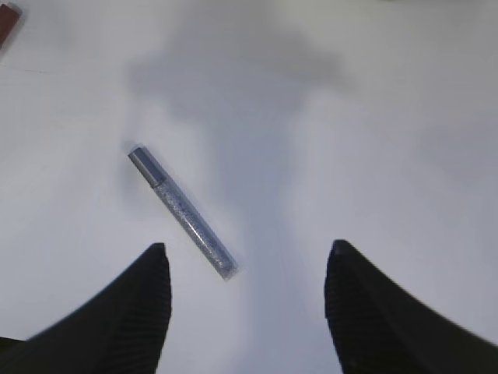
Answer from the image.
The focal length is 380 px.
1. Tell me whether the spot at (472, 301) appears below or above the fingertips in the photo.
below
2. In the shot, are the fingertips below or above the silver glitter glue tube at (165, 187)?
below
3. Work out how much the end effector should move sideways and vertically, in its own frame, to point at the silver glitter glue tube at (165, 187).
6.1cm left / 6.2cm down
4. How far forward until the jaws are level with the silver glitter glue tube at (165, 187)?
17.1cm
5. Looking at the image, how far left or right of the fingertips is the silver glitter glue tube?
6.1cm left
